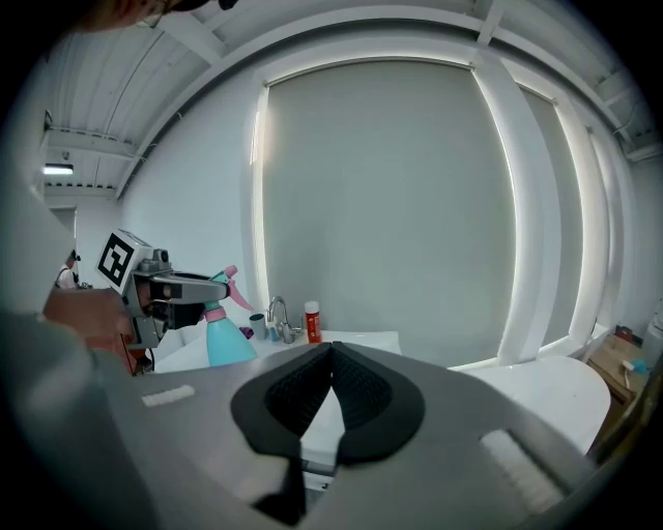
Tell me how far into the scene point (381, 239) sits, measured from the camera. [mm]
755
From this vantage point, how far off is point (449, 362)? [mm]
753
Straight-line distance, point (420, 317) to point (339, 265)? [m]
0.526
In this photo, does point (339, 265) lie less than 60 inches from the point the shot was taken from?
Yes
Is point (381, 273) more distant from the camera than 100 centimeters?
No
